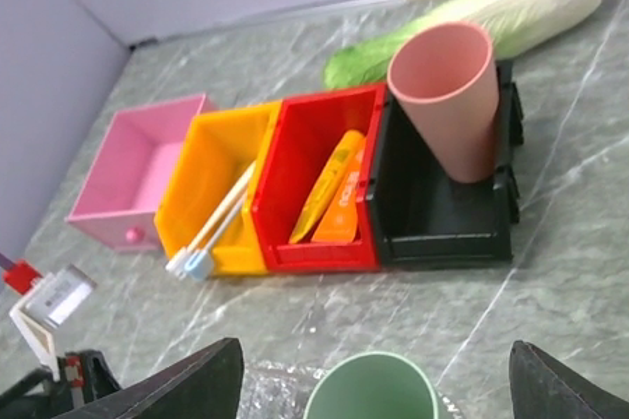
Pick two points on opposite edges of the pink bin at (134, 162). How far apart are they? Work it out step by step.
Physical size ≈ 19.3 cm
Opposite edges: (108, 246), (164, 102)
Size in pixels = √((164 − 108)² + (246 − 102)²) = 155 px
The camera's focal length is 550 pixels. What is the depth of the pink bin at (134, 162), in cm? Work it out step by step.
Depth = focal length × physical size / size in pixels = 550 × 19.3 / 155 = 68.5 cm
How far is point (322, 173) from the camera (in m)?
0.572
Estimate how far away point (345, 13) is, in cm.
74.0
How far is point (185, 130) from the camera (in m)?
0.715
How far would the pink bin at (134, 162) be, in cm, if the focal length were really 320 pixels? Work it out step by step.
Depth = focal length × physical size / size in pixels = 320 × 19.3 / 155 = 39.8 cm
